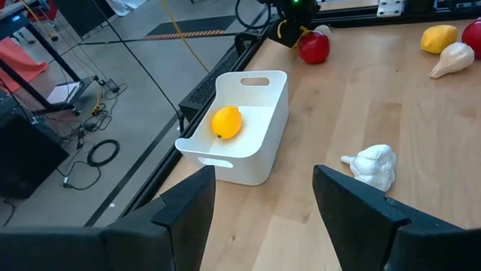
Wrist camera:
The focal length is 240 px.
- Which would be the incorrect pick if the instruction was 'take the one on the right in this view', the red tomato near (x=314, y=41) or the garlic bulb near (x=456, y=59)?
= the red tomato
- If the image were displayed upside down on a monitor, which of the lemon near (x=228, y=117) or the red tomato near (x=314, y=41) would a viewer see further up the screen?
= the lemon
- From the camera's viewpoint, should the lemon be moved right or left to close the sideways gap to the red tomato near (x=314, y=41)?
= right
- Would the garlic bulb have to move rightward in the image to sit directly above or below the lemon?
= no
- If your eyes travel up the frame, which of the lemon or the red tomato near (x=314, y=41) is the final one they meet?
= the red tomato
